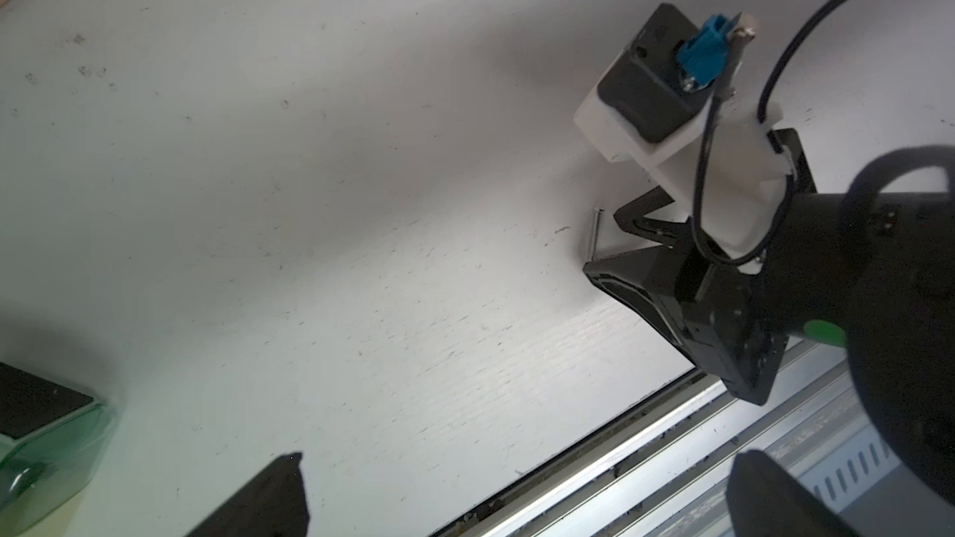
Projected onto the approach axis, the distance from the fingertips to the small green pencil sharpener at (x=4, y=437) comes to 0.054 meters.
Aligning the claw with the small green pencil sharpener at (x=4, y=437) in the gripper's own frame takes 0.200 meters left and 0.057 meters down.
